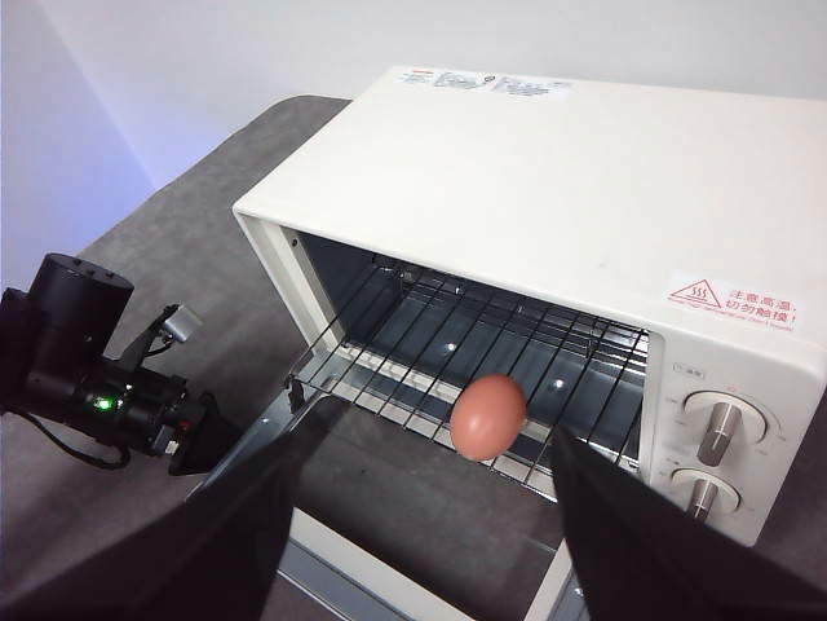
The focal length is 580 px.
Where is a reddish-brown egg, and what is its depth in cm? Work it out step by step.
Location: (489, 417)
Endpoints: (462, 454), (512, 380)
Size in the image = √((512 - 462)² + (454 - 380)²) = 89 px
Actual size ≈ 5.9 cm
Depth = focal length × actual size / size in the image = 580 × 5.9 / 89 = 38.4 cm
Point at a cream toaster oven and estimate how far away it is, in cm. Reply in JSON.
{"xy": [543, 168], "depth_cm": 35.9}
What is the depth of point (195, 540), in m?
0.08
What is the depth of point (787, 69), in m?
0.55
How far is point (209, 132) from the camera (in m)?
1.11
